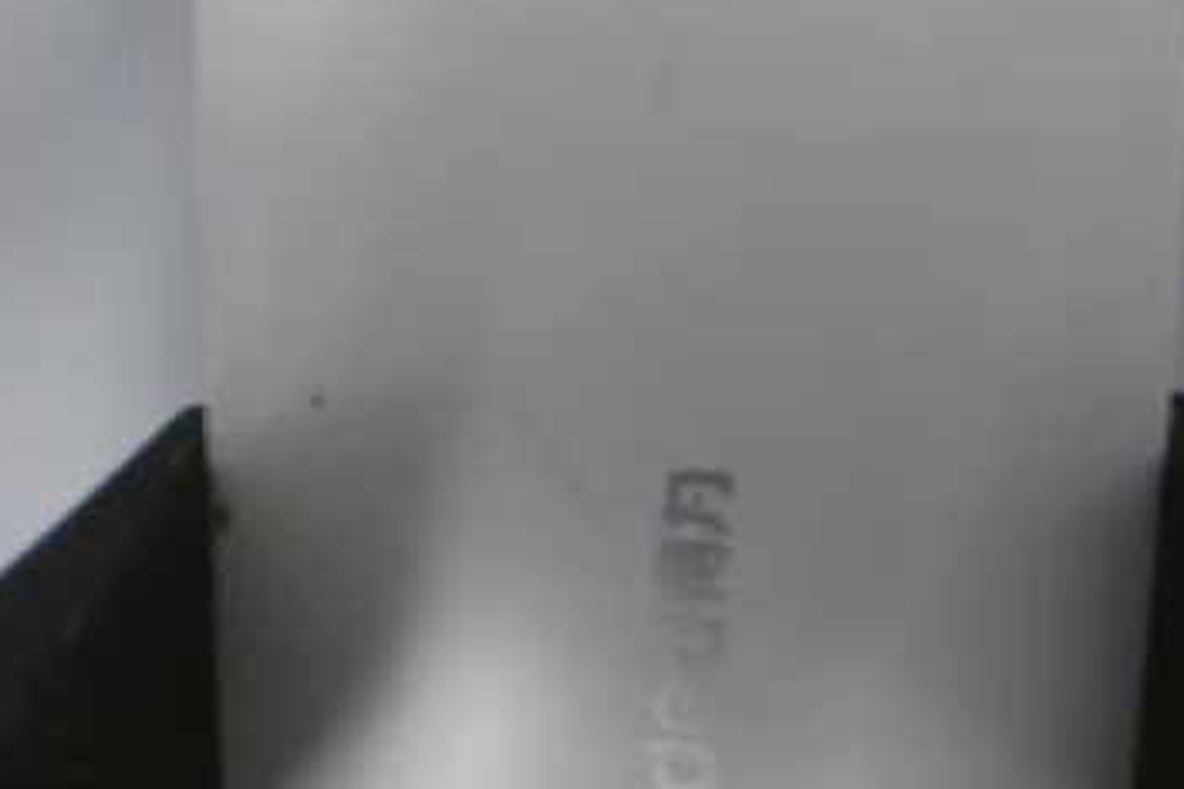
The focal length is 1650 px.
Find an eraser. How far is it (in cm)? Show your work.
Position in the image: (696, 291)
Opposite edges: (207, 289), (1178, 289)
Size in pixels = 1178 - 207 = 971 px
Physical size ≈ 6.0 cm
Distance = focal length * physical size / size in pixels = 1650 * 6.0 / 971 = 10.2 cm
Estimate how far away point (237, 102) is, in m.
0.101
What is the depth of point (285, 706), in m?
0.106
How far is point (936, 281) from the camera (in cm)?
10.2
